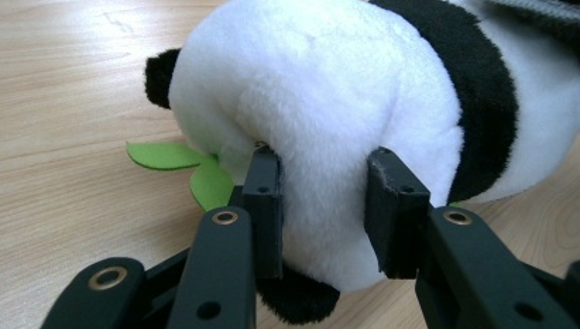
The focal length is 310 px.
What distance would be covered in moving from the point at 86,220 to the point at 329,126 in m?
0.126

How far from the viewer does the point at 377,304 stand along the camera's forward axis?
0.544 ft

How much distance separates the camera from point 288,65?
0.348 ft

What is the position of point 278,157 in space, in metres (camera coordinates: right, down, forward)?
(-0.004, -0.002, 0.095)

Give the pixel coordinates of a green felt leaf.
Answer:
(168, 156)

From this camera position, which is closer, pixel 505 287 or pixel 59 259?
pixel 505 287

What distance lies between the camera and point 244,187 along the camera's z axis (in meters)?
0.077

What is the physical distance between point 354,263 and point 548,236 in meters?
0.225

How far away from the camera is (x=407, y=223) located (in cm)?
7.4

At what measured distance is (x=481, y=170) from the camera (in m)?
0.132

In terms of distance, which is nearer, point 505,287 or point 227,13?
point 505,287

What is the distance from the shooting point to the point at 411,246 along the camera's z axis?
7.6 cm

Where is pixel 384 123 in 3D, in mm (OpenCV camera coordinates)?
(31, -14, 102)

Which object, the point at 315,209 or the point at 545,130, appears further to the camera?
the point at 545,130

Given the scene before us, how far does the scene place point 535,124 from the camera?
0.432 ft

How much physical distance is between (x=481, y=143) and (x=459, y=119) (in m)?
0.016

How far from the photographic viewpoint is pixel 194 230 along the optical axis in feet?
0.521

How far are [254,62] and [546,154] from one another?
14.0 centimetres
